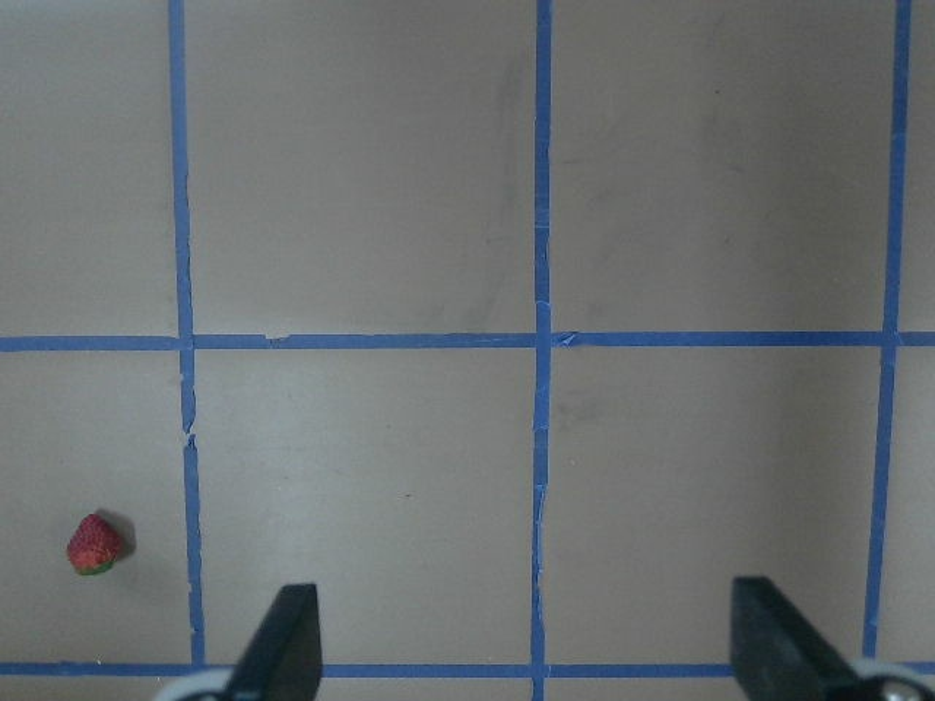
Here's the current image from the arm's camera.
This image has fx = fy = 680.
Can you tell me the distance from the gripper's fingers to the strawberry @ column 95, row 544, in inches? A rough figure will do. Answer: 16 in
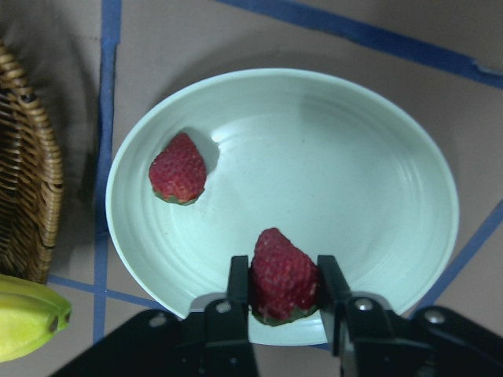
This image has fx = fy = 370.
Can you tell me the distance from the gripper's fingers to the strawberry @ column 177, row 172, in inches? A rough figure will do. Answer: 3 in
